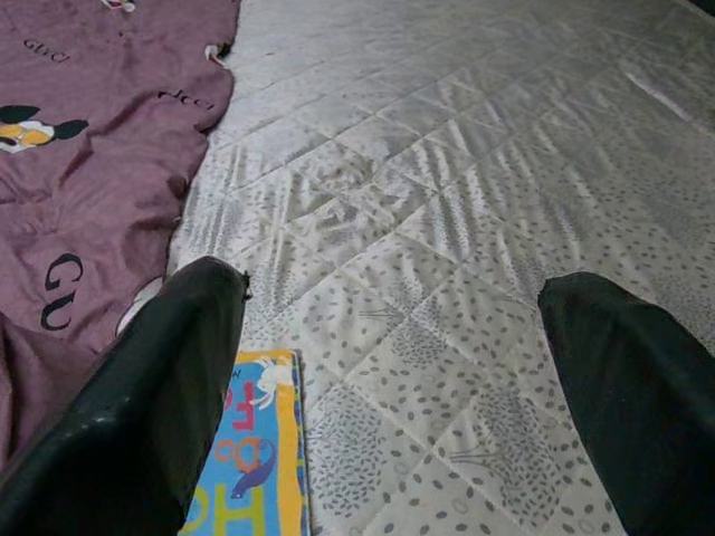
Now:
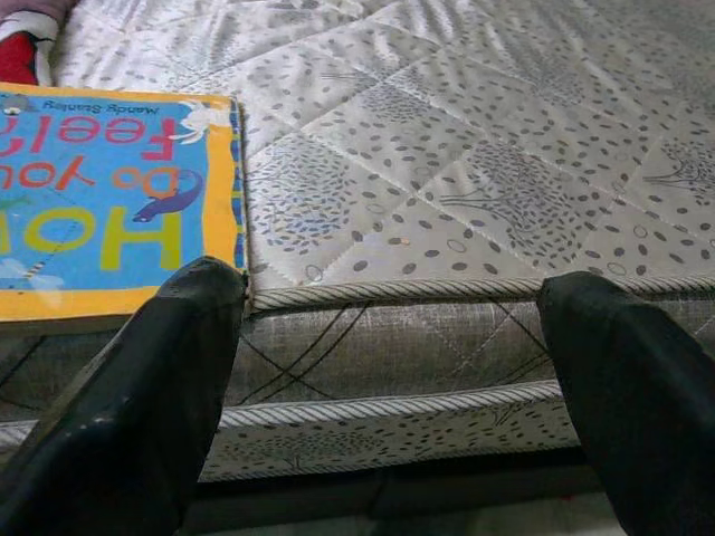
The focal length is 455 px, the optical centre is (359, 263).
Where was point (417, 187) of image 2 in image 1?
[432, 441]
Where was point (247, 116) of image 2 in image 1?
[304, 366]
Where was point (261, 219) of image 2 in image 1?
[318, 482]
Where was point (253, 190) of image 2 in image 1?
[310, 450]
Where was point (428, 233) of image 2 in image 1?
[439, 494]
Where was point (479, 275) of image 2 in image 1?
[476, 534]
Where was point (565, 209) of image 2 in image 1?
[549, 462]
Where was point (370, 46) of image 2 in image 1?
[399, 272]
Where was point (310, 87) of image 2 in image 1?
[351, 329]
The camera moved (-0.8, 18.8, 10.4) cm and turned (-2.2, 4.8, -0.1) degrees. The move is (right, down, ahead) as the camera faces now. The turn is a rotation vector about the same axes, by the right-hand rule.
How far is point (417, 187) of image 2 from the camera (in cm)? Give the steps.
Match in image 1: (432, 441)
Lens distortion: small
Without the rotation = (432, 441) rotated by (2.2, -4.8, 0.1) degrees = (392, 420)
Shift in y = 420 - 187 = 233 px
Pixels from centre = 420 - 263 = 157 px
Depth = (focal length · move down - pixels from centre · move ahead) / shift = (455 · 18.8 - 157 · 10.4) / 233 = (8554 - 1632.8) / 233 = 6921.2 / 233 = 29.7 cm
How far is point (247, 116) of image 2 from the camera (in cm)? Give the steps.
Match in image 1: (304, 366)
Lens distortion: small
Without the rotation = (304, 366) rotated by (2.2, -4.8, 0.1) degrees = (265, 349)
Shift in y = 349 - 116 = 233 px
Pixels from centre = 349 - 263 = 86 px
Depth = (focal length · move down - pixels from centre · move ahead) / shift = (455 · 18.8 - 86 · 10.4) / 233 = (8554 - 894.4) / 233 = 7659.6 / 233 = 32.9 cm
